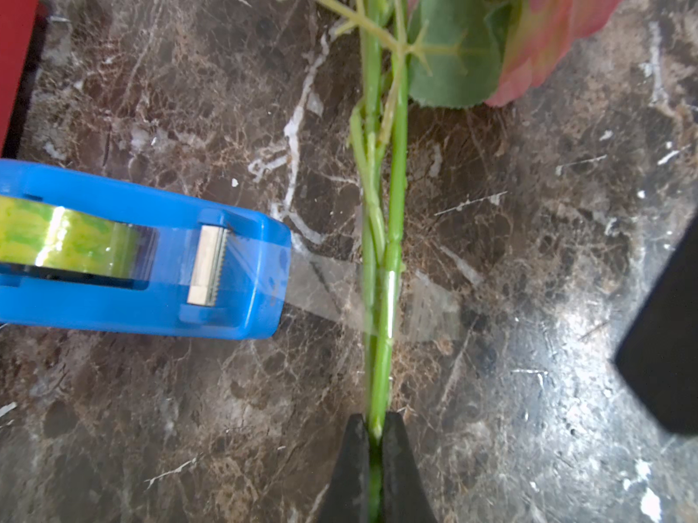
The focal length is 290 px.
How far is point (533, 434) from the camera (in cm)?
12.2
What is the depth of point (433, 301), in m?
0.132
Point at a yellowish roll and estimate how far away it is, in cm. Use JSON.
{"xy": [76, 236], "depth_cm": 9.6}
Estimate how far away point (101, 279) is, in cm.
10.7
